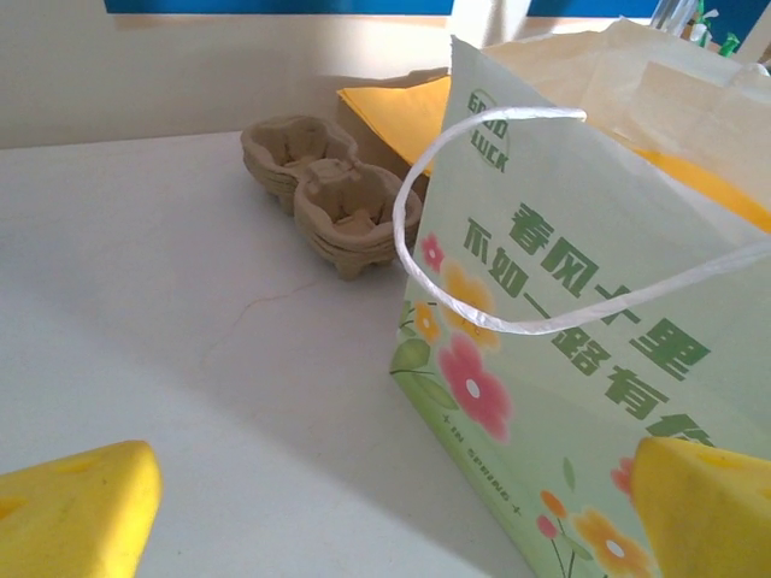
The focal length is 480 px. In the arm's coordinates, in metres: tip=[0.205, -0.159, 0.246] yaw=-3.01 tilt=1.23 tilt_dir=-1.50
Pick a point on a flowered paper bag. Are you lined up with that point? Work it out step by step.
Flowered paper bag: pixel (578, 337)
Spot straight below the gripper: below the picture
Gap right in the picture ≈ 0.083 m
Gap up in the picture ≈ 0.078 m
Picture right, in the arm's axes = (cos(yaw), sin(yaw)) = (cos(-3.01), sin(-3.01)) = (-0.991, -0.131)
Picture up, in the arm's axes = (-sin(yaw), cos(yaw)) = (0.131, -0.991)
Move = gap right × picture right + gap up × picture up = 0.083 × (-0.991, -0.131) + 0.078 × (0.131, -0.991) = (-0.072, -0.088) m
New position = tip + move = (0.205, -0.159) + (-0.072, -0.088) = (0.133, -0.247) m
Distance to move = √((-0.072)² + (-0.088)²) = 0.114 m
Lined up (within 0.02 m)? 0.114 ≥ 0.02, so no
